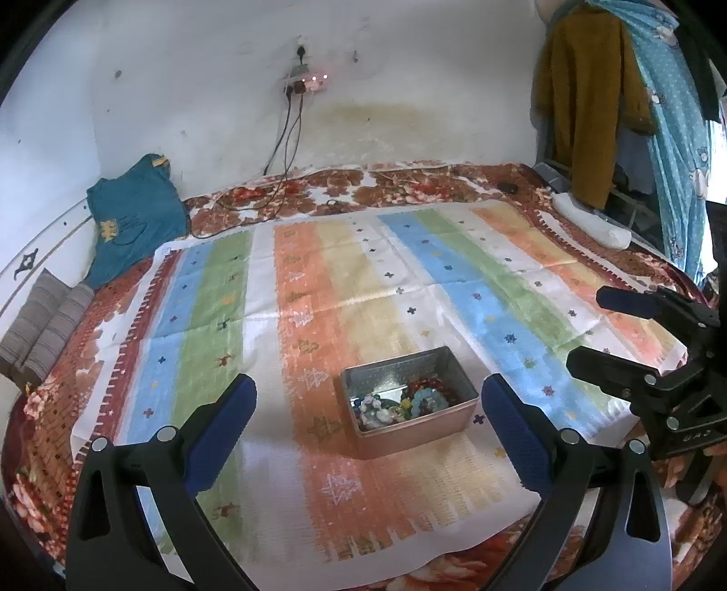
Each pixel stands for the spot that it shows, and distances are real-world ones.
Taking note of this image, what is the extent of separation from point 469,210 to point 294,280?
66.0 cm

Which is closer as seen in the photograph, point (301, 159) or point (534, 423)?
point (534, 423)

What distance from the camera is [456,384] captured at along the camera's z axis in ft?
1.07

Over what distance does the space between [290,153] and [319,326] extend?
83.7 centimetres

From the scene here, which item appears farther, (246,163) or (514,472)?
(246,163)

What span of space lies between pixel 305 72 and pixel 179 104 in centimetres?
51.8

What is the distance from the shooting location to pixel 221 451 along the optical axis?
2.92 inches

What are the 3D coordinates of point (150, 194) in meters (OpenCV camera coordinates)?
(-0.830, -0.401, 0.766)

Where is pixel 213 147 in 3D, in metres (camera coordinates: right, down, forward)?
(-0.612, -0.606, 0.862)

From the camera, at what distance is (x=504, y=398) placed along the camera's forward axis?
0.292 ft

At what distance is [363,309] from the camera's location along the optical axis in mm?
497

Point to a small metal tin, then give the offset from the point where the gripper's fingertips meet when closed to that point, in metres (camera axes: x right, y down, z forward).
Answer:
(455, 412), offset (0.093, 0.085, 0.142)

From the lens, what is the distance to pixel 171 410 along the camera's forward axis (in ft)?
1.02

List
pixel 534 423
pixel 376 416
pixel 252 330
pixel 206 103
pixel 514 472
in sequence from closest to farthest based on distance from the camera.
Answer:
pixel 534 423
pixel 514 472
pixel 376 416
pixel 252 330
pixel 206 103

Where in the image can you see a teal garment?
[132,218]

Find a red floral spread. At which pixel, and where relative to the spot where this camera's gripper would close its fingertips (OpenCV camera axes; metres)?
[386, 182], offset (0.072, -0.482, 0.867)

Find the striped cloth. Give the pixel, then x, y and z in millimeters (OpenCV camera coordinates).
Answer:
(364, 282), at (-8, -35, 559)

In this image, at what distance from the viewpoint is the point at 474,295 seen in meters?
0.53

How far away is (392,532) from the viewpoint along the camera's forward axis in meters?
0.20

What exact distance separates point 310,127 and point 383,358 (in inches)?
37.31

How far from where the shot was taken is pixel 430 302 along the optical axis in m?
0.51
